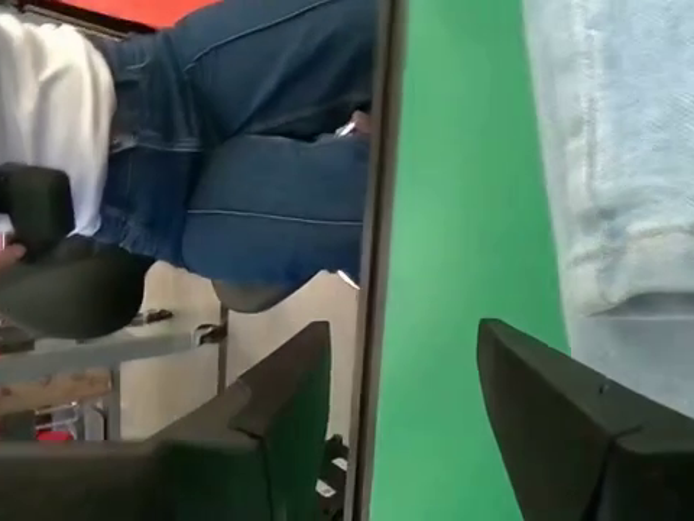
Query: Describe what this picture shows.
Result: A dark two-fingered gripper is held over a green tabletop with light blue denim on it, while a person in a white top and blue jeans sits beside it.
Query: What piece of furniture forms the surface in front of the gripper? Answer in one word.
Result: Table
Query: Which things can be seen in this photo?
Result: Gripper fingers, a green tabletop, light blue denim, a seated person in dark blue jeans, and a grey metal frame.
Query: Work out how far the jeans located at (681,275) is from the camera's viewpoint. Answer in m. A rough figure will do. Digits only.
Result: 0.13
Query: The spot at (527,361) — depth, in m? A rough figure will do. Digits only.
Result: 0.08
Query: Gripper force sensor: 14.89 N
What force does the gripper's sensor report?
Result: 14.89 N
